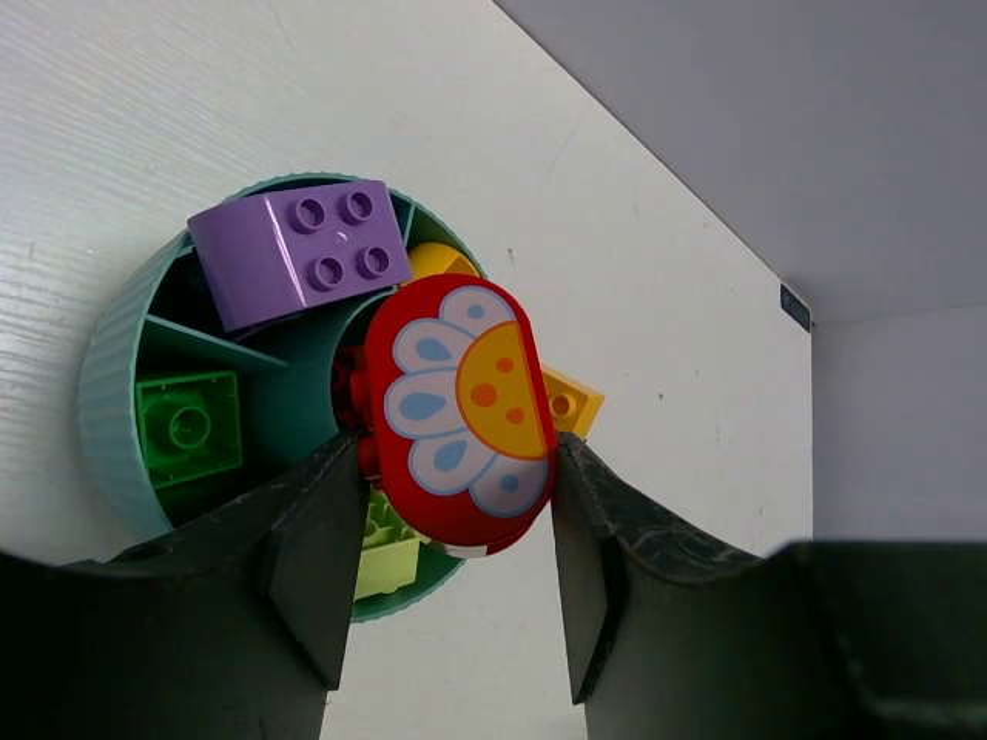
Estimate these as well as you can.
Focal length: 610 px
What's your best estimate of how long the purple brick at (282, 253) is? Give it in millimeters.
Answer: The longest visible dimension of the purple brick at (282, 253) is 57 mm.
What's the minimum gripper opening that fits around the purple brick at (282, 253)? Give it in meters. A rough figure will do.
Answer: To fit around the purple brick at (282, 253), the fingers should spread 0.03 m.
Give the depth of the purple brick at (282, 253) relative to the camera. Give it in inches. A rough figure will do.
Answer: From where the picture was taken, the purple brick at (282, 253) is about 6 in away.
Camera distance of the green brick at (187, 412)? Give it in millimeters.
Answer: Looking through the camera, the green brick at (187, 412) is about 185 mm away.
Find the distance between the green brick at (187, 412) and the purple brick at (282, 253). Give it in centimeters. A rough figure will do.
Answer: The green brick at (187, 412) and the purple brick at (282, 253) sit about 6 cm from each other.
